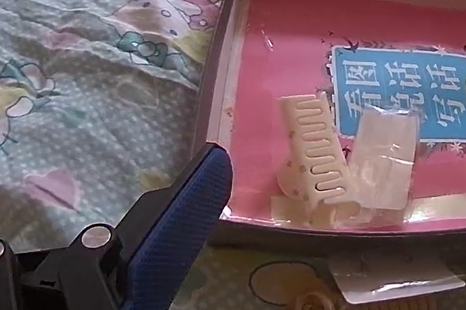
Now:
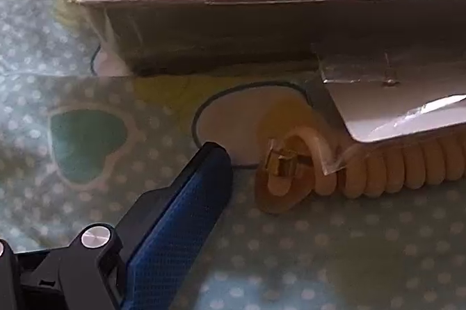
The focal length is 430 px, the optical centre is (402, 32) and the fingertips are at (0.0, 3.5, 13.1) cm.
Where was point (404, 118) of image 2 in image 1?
[371, 293]
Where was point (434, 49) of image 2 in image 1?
[389, 253]
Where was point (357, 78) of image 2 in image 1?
[349, 273]
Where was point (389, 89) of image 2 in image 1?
[363, 277]
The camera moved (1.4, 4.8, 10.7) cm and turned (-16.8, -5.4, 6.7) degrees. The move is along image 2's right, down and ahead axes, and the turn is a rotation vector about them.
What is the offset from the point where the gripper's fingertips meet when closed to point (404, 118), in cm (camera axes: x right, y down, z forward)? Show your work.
Same point in image 1: (371, 293)
Lens distortion: large, but it has little effect on this depth
Corrected for the turn = (371, 293) rotated by (16.8, 5.4, -6.7) degrees = (433, 142)
Shift in x = 433 − 404 = 29 px
Pixels from centre = 433 − 402 = 31 px
Depth = (focal length × move right − pixels from centre × move ahead) / shift = (430 × 1.4 − 31 × 10.7) / 29 = (602 − 331.7) / 29 = 270.3 / 29 = 9.3 cm
Right of the camera = (x − centre x) × depth / focal length = (404 − 402) × 9.3 / 430 = 0.0 cm
Down from the camera = (y − centre y) × depth / focal length = (118 − 32) × 9.3 / 430 = 1.9 cm
Offset = (right, down, depth) − fingertips = (0.0, 1.9, 9.3) − (0.0, 3.5, 13.1) = (0.0, -1.6, -3.8) cm
Is that point where the fingertips would close? no
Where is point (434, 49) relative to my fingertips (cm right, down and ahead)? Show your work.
Same point in image 1: (389, 253)
Lens distortion: too large to triangulate
Estimated depth ≈ 13.0 cm
Right of the camera = (x − centre x) × depth / focal length = (434 − 402) × 13.0 / 430 = 1.0 cm
Down from the camera = (y − centre y) × depth / focal length = (49 − 32) × 13.0 / 430 = 0.5 cm
Offset = (right, down, depth) − fingertips = (1.0, 0.5, 13.0) − (0.0, 3.5, 13.1) = (1.0, -3.0, -0.1) cm
Is that point where the fingertips would close? no
